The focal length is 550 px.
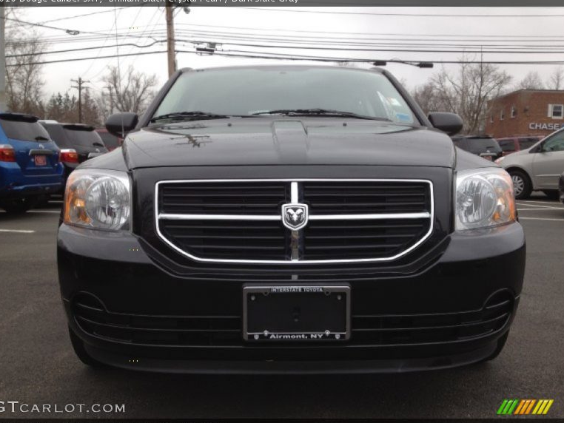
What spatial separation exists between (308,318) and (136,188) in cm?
81

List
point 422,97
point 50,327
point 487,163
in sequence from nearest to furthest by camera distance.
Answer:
point 487,163 → point 50,327 → point 422,97

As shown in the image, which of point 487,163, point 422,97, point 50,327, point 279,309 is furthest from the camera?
point 422,97

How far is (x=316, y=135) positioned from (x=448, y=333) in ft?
3.25

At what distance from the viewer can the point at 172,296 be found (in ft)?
6.42

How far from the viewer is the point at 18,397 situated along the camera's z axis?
2392mm

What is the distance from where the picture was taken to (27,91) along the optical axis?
44471mm

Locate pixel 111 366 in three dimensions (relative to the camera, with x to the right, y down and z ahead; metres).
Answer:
(-0.67, 0.61, 2.15)

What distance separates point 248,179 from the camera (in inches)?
79.9

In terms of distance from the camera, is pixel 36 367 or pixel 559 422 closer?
pixel 559 422

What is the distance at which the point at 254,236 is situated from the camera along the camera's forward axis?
2030mm

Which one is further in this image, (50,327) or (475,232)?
(50,327)

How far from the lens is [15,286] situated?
4326 millimetres

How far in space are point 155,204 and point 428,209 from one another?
1032 mm

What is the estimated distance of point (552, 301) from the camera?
3968 millimetres

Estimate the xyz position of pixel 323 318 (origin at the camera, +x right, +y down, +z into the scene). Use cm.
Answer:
(15, 38, 196)

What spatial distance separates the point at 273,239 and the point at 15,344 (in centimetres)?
189

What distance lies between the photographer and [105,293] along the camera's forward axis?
6.61 feet

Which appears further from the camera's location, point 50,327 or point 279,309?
point 50,327

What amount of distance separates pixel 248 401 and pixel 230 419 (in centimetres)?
17

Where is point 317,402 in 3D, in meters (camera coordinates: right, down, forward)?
(0.15, 0.82, 2.36)

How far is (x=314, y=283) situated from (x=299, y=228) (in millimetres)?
208

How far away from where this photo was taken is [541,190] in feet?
40.1
